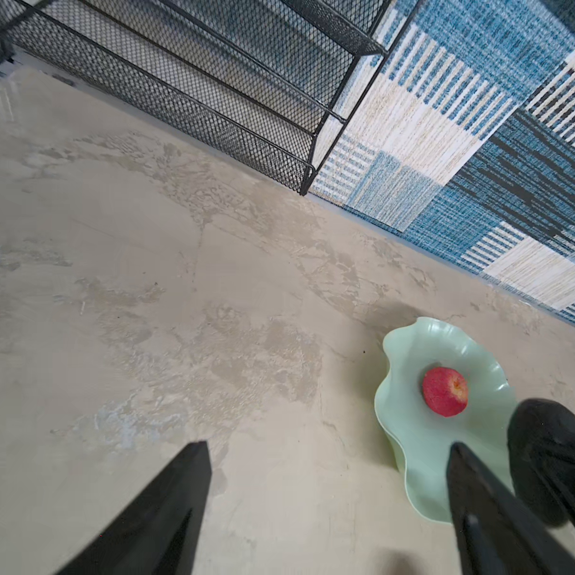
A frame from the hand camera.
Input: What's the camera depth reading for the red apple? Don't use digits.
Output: Forty centimetres
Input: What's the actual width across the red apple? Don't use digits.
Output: Five centimetres
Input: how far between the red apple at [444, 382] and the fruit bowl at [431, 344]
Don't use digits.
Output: Five centimetres
